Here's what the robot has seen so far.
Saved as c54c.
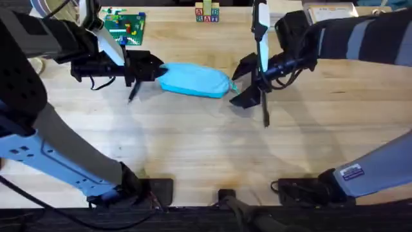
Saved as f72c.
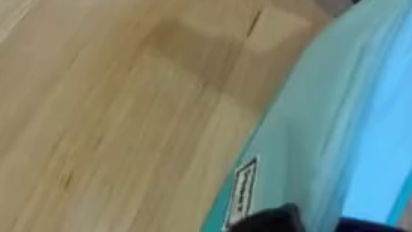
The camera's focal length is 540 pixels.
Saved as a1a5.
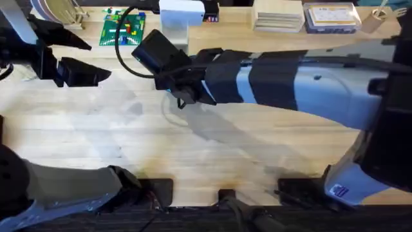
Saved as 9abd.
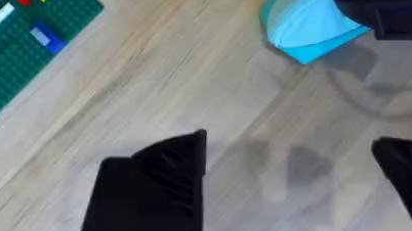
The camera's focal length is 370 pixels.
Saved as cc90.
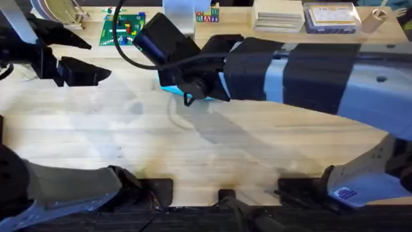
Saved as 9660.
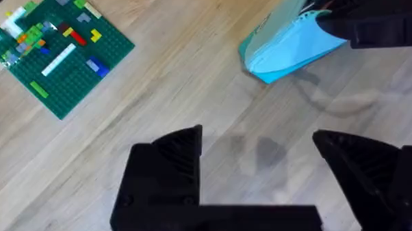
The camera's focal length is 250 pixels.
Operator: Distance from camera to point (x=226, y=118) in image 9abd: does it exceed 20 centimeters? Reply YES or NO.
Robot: YES
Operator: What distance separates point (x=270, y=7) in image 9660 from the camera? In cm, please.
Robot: 41.9
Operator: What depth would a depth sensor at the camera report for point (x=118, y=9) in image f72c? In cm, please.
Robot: 37.1
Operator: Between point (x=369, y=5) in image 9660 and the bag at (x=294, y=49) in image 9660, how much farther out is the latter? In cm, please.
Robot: 11.1
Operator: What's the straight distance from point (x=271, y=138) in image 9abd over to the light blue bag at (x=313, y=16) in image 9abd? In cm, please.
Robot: 12.4
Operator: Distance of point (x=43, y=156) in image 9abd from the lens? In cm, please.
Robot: 37.2
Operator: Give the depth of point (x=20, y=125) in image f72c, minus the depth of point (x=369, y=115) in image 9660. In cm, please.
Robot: -9.3
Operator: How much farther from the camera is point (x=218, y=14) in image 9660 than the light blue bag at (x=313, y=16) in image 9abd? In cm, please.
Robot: 7.8
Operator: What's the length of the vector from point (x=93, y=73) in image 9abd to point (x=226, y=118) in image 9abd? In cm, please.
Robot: 14.5
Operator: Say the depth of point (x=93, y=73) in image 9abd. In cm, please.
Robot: 38.7
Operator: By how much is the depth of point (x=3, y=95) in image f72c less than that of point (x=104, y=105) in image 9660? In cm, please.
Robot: 7.0
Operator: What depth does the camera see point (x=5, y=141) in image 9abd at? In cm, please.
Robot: 37.4
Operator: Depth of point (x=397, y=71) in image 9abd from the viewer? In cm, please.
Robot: 39.4
